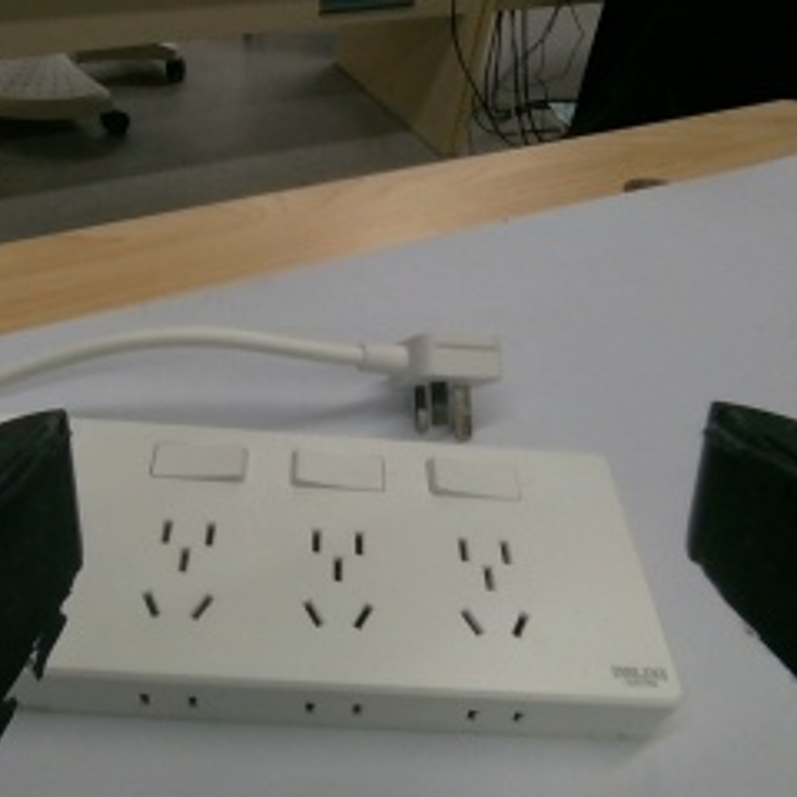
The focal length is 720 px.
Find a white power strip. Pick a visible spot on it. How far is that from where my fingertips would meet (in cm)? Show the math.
Where the fingertips would meet: at (371, 446), depth ≈ 11.4 cm
White power strip: at (330, 582), depth ≈ 20.5 cm
Forward = object depth − fingertip depth = 20.5 − 11.4 = 9.1 cm
Right of the fingertips ≈ -0.4 cm
Down from the fingertips ≈ 4.5 cm
Total distance = √(forward² + right² + down²) = √(9.1² + (-0.4)² + 4.5²) = 10.2 cm
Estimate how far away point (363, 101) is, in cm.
201.8
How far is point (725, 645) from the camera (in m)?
0.23
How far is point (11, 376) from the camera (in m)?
0.25
